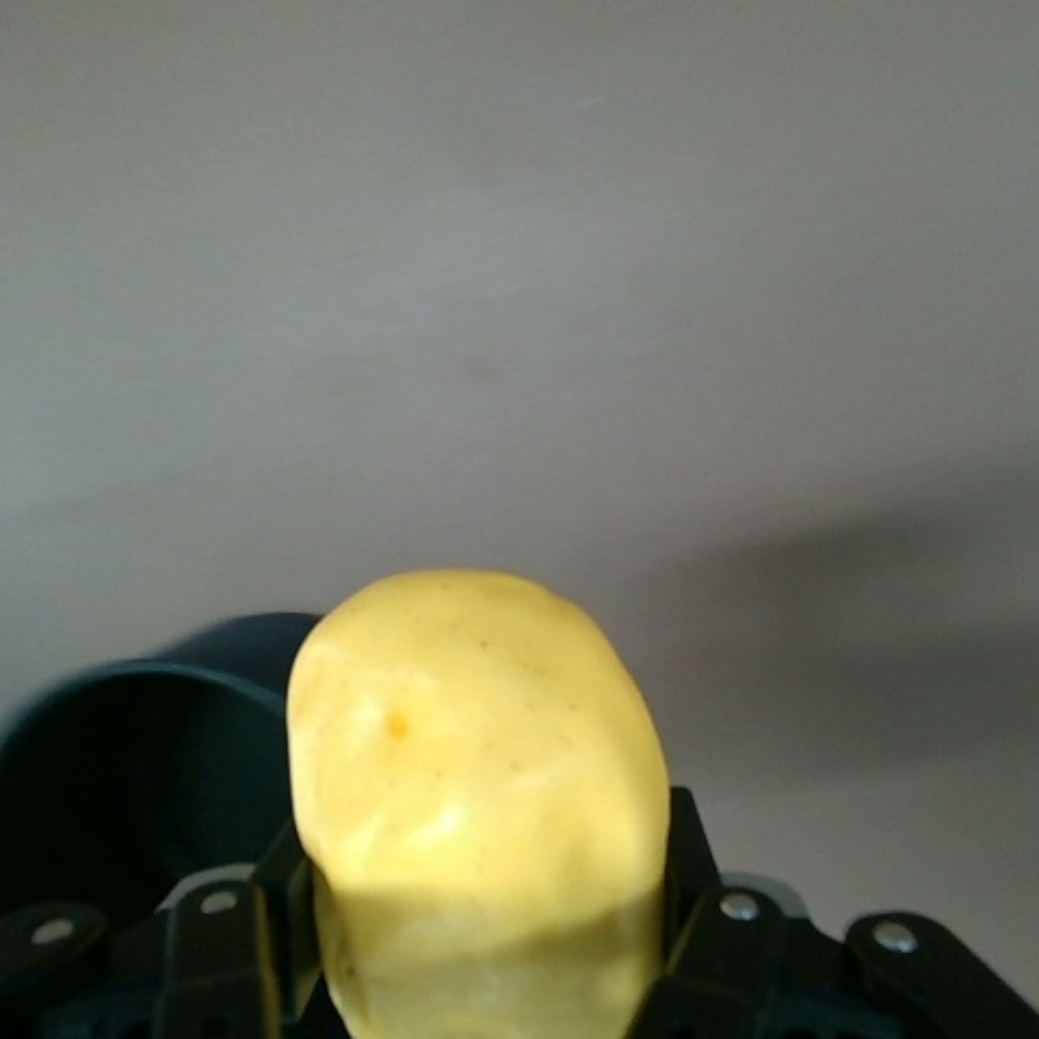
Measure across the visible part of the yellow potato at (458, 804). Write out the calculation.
Actual size ≈ 5.5 cm
Edge pixels: (295, 804), (667, 804)
Size in pixels = 667 - 295 = 372 px
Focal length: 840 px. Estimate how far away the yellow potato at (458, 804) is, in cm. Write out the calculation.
Depth = focal length · actual size / size in pixels = 840 · 5.5 / 372 = 12.4 cm
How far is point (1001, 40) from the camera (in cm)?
27.0
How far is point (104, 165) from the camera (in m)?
0.335
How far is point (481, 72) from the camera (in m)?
0.303
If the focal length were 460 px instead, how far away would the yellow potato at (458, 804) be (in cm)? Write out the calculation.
Depth = focal length · actual size / size in pixels = 460 · 5.5 / 372 = 6.8 cm
